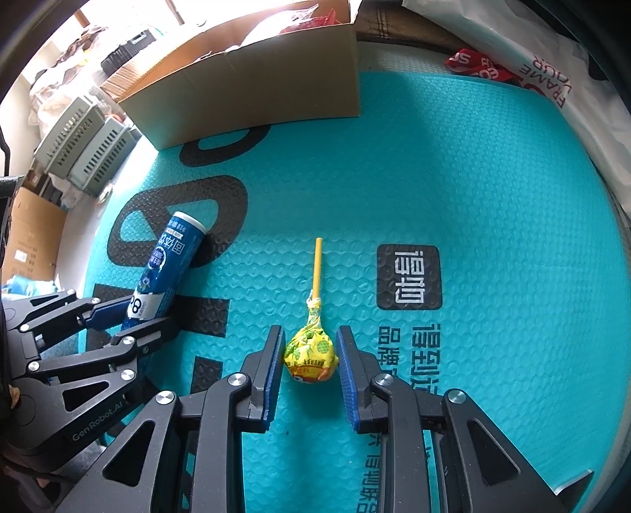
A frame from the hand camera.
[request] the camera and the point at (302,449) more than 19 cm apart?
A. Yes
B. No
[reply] B
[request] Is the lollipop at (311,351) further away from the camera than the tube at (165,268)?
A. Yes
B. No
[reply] B
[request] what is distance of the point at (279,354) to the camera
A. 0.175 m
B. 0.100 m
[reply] B
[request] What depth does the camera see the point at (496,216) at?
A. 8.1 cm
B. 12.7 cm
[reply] B
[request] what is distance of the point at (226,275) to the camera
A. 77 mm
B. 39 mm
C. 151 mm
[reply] C
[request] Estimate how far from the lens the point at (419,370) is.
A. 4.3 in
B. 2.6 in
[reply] A
